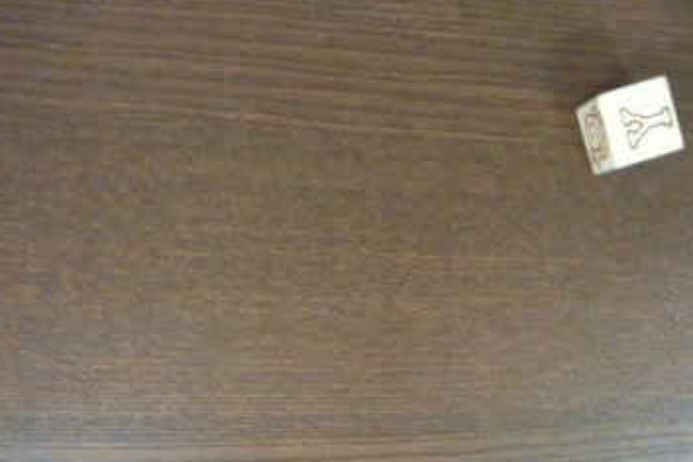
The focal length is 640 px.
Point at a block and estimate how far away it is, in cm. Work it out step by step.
Location: (631, 126)
Opposite edges: (583, 139), (673, 112)
Size in the image = sqrt((673 - 583)^2 + (139 - 112)^2) = 94 px
Actual size: about 3.7 cm
Depth = focal length * actual size / size in the image = 640 * 3.7 / 94 = 25.2 cm
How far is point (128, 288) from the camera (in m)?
0.279
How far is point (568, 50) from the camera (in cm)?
28.3
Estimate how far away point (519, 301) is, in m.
0.290
